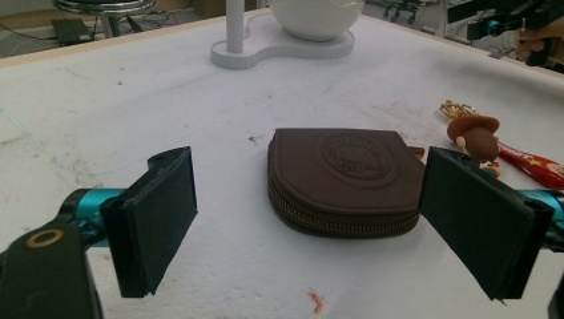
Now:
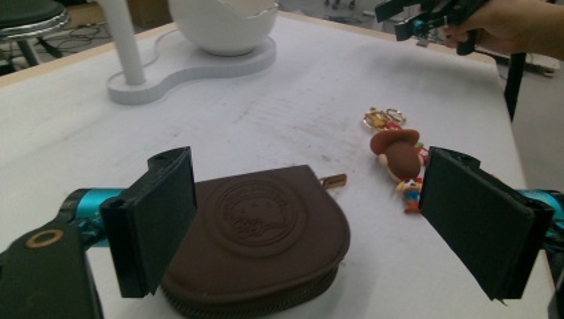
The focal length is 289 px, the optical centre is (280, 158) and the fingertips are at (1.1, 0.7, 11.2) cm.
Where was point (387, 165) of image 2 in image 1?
[464, 146]
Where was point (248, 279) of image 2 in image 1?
[352, 200]
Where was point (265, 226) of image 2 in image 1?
[364, 167]
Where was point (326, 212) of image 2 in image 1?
[414, 168]
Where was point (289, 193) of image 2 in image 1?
[382, 148]
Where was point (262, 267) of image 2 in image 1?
[364, 195]
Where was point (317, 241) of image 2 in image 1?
[408, 186]
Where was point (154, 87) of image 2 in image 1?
[251, 56]
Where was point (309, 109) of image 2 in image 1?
[386, 95]
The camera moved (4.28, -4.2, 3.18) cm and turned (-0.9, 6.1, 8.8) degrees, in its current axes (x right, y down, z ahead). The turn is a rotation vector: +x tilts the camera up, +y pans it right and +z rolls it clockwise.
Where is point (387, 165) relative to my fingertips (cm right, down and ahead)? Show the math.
Match in image 1: (464, 146)
Lens distortion: small
Without the rotation = (464, 146) rotated by (0.9, -6.1, -8.8) degrees = (420, 118)
Shift in y = 118 − 165 = -47 px
Pixels from centre = 118 − 158 = -40 px
Depth = (focal length × move down − pixels from centre × move ahead) ÷ shift = (289 × (-4.2) − (-40) × 3.18) ÷ (-47) = (-1213.8 − (-127.2)) ÷ (-47) = -1086.6 ÷ (-47) = 23.1 cm
Right of the camera = (x − centre x) × depth ÷ focal length = (387 − 280) × 23.1 ÷ 289 = 8.6 cm
Down from the camera = (y − centre y) × depth ÷ focal length = (165 − 158) × 23.1 ÷ 289 = 0.6 cm
Offset = (right, down, depth) − fingertips = (8.6, 0.6, 23.1) − (1.1, 0.7, 11.2) = (7.5, -0.1, 11.9) cm
Between the fingers? no
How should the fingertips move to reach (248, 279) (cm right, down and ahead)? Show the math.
Match in image 1: (352, 200)
Lens distortion: small
Without the rotation = (352, 200) rotated by (0.9, -6.1, -8.8) degrees = (325, 186)
Shift in y = 186 − 279 = -93 px
Pixels from centre = 186 − 158 = 28 px
Depth = (focal length × move down − pixels from centre × move ahead) ÷ shift = (289 × (-4.2) − 28 × 3.18) ÷ (-93) = (-1213.8 − 89.04) ÷ (-93) = -1302.84 ÷ (-93) = 14.0 cm
Right of the camera = (x − centre x) × depth ÷ focal length = (248 − 280) × 14.0 ÷ 289 = -1.6 cm
Down from the camera = (y − centre y) × depth ÷ focal length = (279 − 158) × 14.0 ÷ 289 = 5.9 cm
Offset = (right, down, depth) − fingertips = (-1.6, 5.9, 14.0) − (1.1, 0.7, 11.2) = (-2.7, 5.2, 2.8) cm
Between the fingers? no
